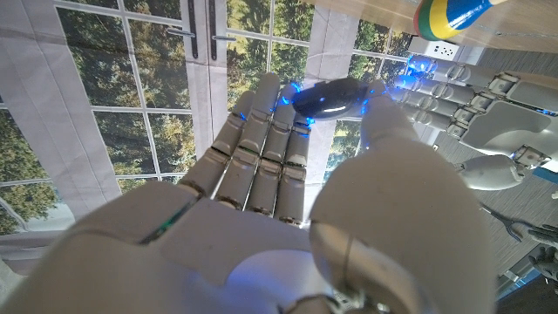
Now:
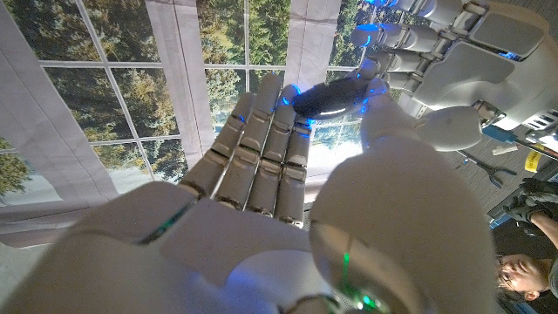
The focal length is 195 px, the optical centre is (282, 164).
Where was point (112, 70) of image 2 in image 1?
[149, 114]
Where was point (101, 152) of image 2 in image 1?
[124, 185]
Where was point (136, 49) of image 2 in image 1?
[172, 98]
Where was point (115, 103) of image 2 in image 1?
[145, 142]
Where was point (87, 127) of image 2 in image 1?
[117, 162]
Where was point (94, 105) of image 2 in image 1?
[127, 143]
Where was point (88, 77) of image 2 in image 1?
[127, 119]
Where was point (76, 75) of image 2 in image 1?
[118, 118]
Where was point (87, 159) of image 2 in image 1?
[110, 190]
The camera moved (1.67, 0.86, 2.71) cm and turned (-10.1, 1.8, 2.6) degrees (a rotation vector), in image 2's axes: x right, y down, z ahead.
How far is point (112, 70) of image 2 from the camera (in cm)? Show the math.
Same point in image 1: (149, 114)
Lens distortion: small, but non-square pixels can throw off triangulation
Depth ≈ 45.1 cm
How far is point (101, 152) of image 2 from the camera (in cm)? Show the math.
Same point in image 1: (124, 185)
Lens distortion: small
Corrected for the turn = (124, 185) rotated by (10.1, -1.8, -2.6) degrees = (115, 158)
Shift in x = 115 − 101 = 14 px
Pixels from centre = 115 − 282 = -167 px
Depth = (focal length × move right − pixels from centre × move ahead) ÷ shift = (195 × 1.67 − (-167) × 2.71) ÷ 14 = (325.65 − (-452.57)) ÷ 14 = 778.22 ÷ 14 = 55.6 cm
